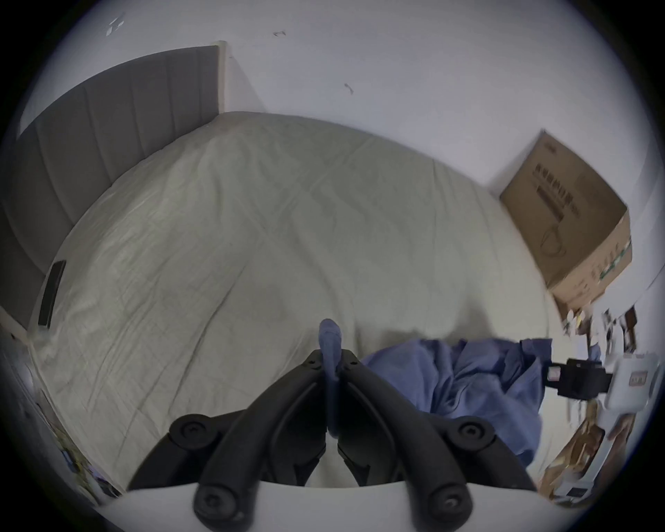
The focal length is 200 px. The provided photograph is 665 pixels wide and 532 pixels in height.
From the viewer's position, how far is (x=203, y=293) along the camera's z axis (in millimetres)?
209

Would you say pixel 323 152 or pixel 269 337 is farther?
pixel 323 152

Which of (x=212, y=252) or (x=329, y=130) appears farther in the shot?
(x=329, y=130)

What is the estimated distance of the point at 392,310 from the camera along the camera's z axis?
254 mm

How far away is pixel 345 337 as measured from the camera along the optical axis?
22.0 cm

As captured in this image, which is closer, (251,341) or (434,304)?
(251,341)

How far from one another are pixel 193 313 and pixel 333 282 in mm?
181

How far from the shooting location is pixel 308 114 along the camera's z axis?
69.5cm

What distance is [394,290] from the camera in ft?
0.897

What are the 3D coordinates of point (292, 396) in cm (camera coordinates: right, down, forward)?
(-1.5, 4.9, 6.3)

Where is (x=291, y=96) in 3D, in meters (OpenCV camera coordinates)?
(-0.180, -0.738, 0.627)

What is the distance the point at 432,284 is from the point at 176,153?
0.708m

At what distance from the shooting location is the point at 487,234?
457 mm

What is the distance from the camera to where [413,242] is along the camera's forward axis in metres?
0.342

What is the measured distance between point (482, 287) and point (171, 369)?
0.519m

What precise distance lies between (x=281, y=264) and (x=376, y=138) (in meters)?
0.708

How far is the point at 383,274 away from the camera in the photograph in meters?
0.284

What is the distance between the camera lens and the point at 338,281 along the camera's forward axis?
0.855 feet

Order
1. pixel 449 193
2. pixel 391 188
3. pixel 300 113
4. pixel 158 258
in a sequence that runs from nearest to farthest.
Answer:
pixel 158 258 → pixel 391 188 → pixel 449 193 → pixel 300 113

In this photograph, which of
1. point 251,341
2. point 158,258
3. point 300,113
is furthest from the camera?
point 300,113

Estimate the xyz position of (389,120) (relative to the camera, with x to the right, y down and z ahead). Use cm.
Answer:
(24.0, -62.4, 66.8)

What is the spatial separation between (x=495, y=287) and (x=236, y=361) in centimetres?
49.3

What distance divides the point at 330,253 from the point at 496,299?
35.9 centimetres
